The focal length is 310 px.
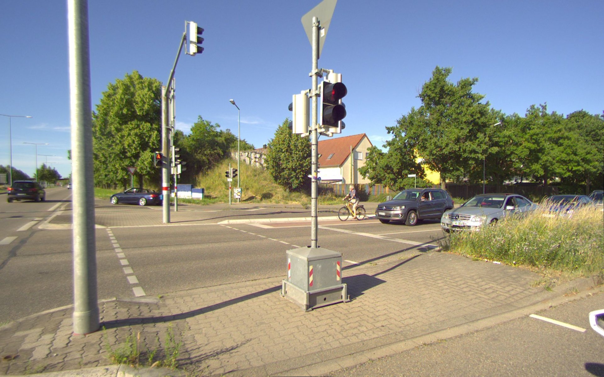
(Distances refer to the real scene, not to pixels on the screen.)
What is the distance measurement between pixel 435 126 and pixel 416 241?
2474cm

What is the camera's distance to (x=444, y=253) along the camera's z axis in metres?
6.87

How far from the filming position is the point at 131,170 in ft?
97.5

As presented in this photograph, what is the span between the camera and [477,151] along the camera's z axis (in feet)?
97.2

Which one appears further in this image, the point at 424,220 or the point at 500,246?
the point at 424,220

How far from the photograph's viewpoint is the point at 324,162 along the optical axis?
55564 millimetres

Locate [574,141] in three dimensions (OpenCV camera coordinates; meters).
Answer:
(35.11, -6.18, 40.19)

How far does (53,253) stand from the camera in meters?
6.87

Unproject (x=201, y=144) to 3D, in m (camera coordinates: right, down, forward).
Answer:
(-11.82, -5.16, 35.75)

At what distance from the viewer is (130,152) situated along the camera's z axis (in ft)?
98.9

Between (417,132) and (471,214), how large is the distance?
2401cm

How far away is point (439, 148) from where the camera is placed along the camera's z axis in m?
31.5

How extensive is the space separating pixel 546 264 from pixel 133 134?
32618mm

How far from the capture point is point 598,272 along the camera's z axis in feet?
17.1

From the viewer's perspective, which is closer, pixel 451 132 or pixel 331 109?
pixel 331 109

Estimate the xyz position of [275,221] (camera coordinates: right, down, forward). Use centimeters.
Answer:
(-131, 133, 1393)

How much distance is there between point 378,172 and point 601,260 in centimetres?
3090

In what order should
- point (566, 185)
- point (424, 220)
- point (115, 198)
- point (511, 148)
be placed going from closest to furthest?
point (424, 220) < point (115, 198) < point (511, 148) < point (566, 185)

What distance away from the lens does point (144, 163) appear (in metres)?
29.9

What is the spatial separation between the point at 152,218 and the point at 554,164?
163 feet

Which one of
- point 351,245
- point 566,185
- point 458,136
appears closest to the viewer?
point 351,245

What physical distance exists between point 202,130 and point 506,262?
42.2 metres

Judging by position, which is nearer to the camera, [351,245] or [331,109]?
[331,109]
